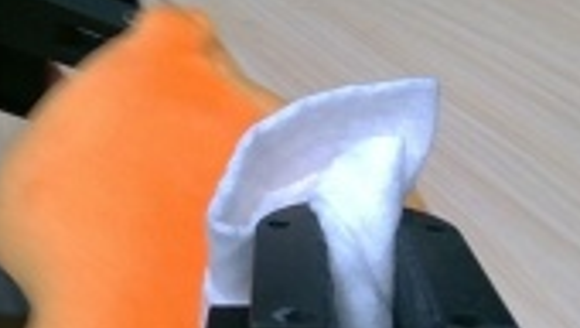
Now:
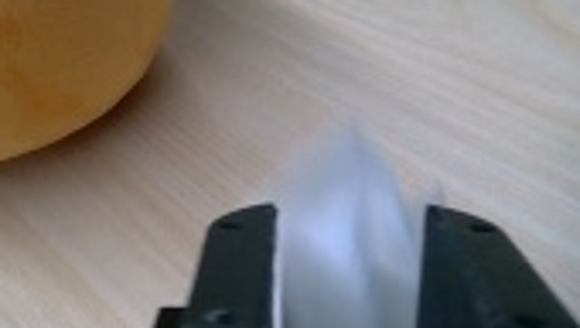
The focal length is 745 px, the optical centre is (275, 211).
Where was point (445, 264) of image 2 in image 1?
on the gripper
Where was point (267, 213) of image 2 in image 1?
on the gripper
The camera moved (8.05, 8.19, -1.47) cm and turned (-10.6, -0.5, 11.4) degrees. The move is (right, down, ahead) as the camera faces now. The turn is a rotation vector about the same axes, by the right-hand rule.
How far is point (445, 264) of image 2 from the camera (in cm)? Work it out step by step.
Match in image 1: it moves with the camera, so can't triangulate
Depth by eye ≈ 9.1 cm
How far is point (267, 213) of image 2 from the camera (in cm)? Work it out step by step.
Match in image 1: it moves with the camera, so can't triangulate
Depth by eye ≈ 10.8 cm
